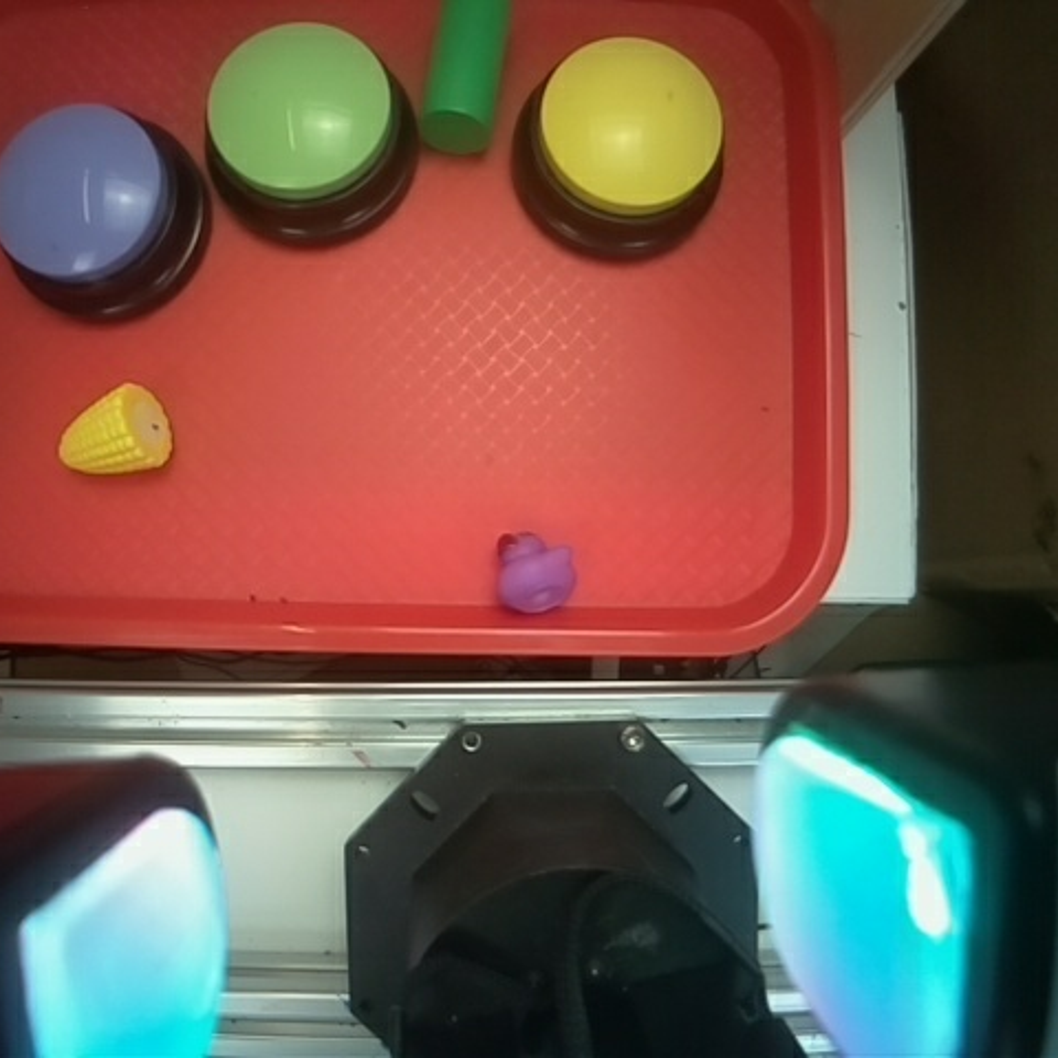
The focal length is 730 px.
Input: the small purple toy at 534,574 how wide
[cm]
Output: 3 cm
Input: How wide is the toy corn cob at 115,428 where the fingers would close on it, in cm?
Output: 4 cm
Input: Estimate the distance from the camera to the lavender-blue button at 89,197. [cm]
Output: 26 cm
